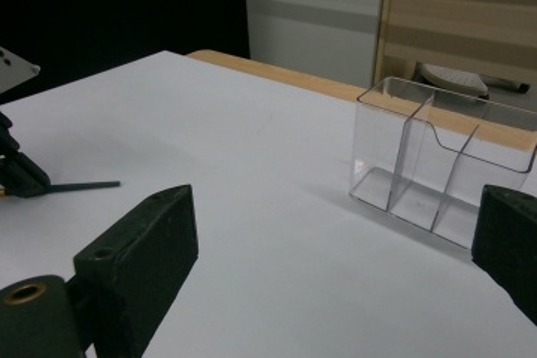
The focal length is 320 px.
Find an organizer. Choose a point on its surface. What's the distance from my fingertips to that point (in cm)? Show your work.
Where the fingertips would meet: pixel (330, 203), depth ≈ 11.2 cm
Organizer: pixel (412, 115), depth ≈ 24.3 cm
Ahead = object depth - fingertip depth = 24.3 - 11.2 = 13.1 cm
Right of the fingertips ≈ 7.2 cm
Down from the fingertips ≈ -5.6 cm
Total distance = √(ahead² + right² + down²) = √(13.1² + 7.2² + (-5.6)²) = 16.0 cm
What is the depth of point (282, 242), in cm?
27.0
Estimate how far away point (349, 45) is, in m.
1.506
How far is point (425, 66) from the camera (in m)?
1.894
